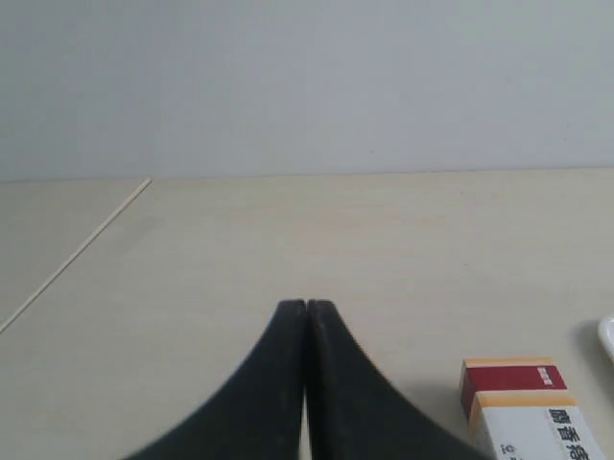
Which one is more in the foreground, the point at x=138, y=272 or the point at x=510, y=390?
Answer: the point at x=510, y=390
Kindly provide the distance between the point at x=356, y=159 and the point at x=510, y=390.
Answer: 38.9 cm
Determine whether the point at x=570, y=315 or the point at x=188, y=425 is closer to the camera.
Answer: the point at x=188, y=425
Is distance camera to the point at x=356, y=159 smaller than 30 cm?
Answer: no
